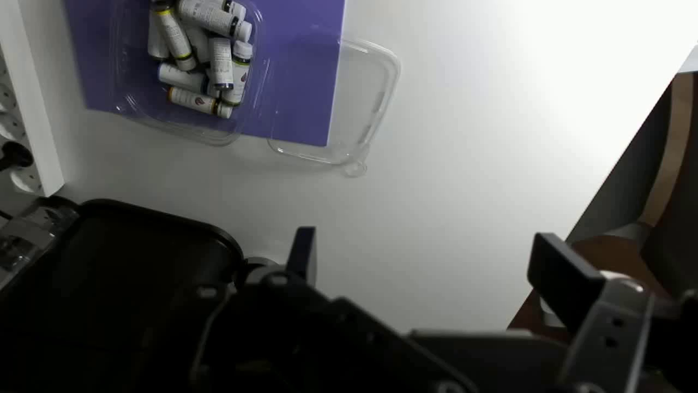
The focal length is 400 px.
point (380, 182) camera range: 59 centimeters
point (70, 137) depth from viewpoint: 58 centimeters
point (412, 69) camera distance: 50 centimeters
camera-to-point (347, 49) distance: 49 centimeters
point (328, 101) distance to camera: 53 centimeters
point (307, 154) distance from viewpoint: 57 centimeters
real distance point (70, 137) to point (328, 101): 38 centimeters
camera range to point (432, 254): 67 centimeters
